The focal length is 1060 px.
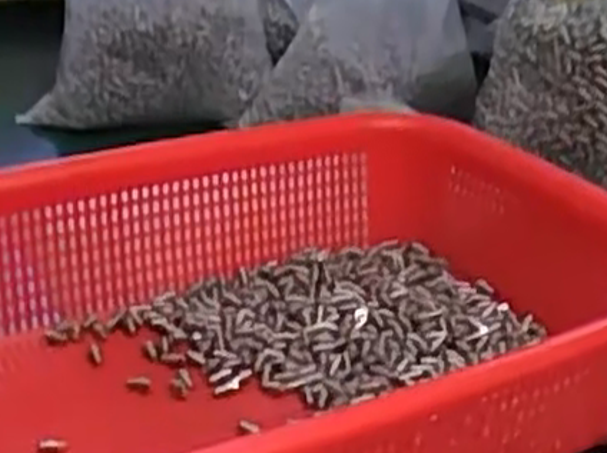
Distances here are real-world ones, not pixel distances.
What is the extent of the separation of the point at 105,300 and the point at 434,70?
0.820ft

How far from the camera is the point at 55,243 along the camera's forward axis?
0.451 m

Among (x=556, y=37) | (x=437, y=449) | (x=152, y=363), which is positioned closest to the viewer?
(x=437, y=449)

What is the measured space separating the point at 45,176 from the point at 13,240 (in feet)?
0.098

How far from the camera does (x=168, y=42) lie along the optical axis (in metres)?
0.652

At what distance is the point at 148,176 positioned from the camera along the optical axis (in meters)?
0.472

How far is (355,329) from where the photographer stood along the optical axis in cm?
46.0

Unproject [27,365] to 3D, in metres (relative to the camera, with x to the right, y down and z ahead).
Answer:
(-0.113, 0.057, 0.440)

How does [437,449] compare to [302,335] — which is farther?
[302,335]

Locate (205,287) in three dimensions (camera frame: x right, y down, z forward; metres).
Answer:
(-0.045, 0.028, 0.485)

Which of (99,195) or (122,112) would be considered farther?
(122,112)

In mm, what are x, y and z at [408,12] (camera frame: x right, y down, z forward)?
(61, -123, 604)

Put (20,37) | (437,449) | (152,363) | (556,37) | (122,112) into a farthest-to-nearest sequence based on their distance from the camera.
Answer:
1. (20,37)
2. (122,112)
3. (556,37)
4. (152,363)
5. (437,449)

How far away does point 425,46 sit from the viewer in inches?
23.77

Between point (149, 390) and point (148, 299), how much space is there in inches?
2.69

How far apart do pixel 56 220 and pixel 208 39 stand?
238 millimetres

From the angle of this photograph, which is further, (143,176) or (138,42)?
(138,42)

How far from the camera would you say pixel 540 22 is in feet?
1.829

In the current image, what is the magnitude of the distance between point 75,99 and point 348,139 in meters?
0.253

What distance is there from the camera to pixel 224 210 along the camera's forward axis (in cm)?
49.2

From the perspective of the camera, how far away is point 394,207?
519 millimetres

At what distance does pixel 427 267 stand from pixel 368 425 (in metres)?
0.219

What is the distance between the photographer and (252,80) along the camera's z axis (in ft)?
2.320
